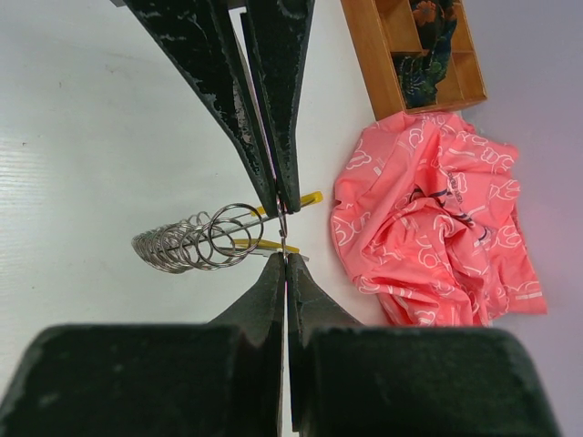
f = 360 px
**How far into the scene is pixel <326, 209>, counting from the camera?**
Around 0.437 m.

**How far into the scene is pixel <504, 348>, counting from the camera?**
Around 0.033 m.

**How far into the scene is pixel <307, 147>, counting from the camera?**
Around 0.433 m.

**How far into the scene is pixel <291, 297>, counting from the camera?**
Around 0.098 m.

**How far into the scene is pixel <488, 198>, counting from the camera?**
Around 0.573 m.

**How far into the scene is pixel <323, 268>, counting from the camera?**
Around 0.424 m.

